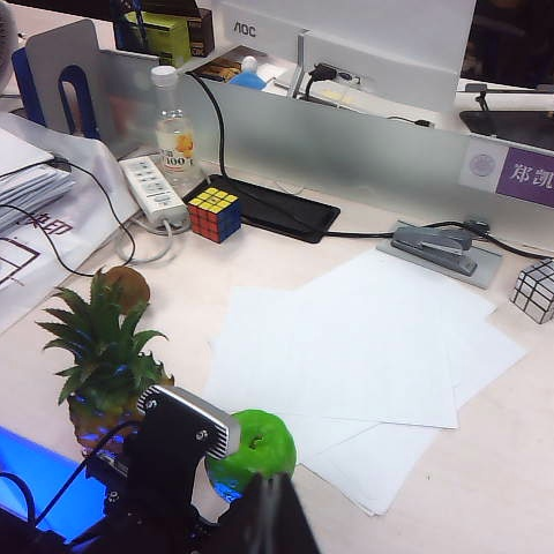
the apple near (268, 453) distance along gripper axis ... 23.7 cm
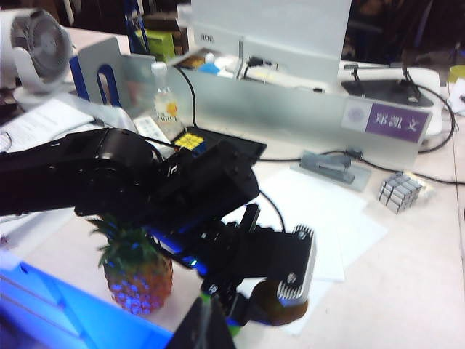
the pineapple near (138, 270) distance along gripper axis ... 27.6 cm
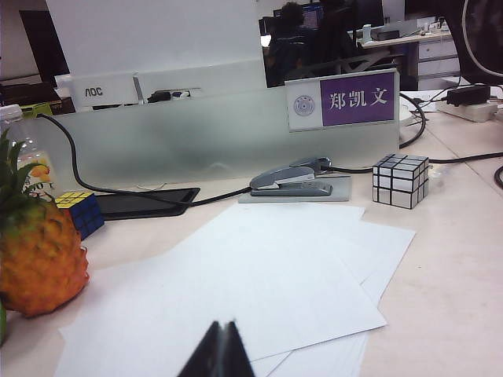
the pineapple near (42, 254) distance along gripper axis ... 21.7 cm
